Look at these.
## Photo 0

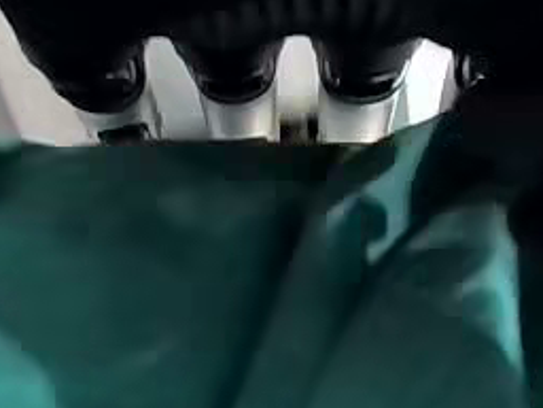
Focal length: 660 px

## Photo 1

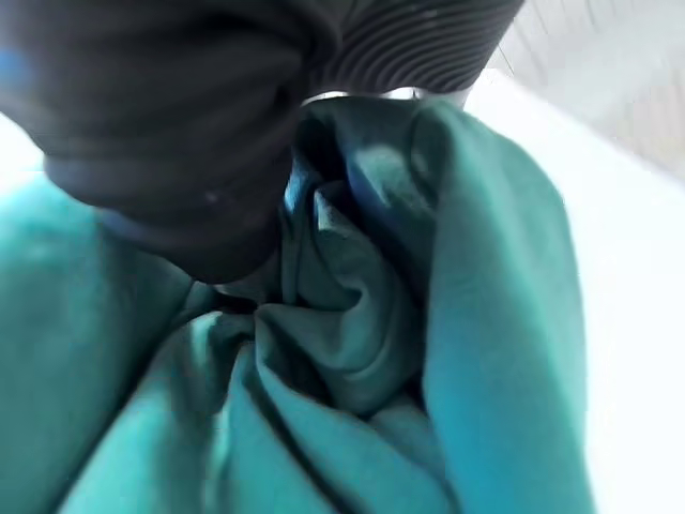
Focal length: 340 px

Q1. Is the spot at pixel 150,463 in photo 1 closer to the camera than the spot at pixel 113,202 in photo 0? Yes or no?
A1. Yes

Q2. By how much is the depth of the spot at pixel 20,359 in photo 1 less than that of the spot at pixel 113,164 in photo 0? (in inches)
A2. 2.2 inches

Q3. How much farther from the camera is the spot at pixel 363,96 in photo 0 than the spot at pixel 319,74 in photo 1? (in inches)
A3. 2.0 inches

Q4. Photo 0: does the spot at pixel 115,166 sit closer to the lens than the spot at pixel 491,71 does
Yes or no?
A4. No

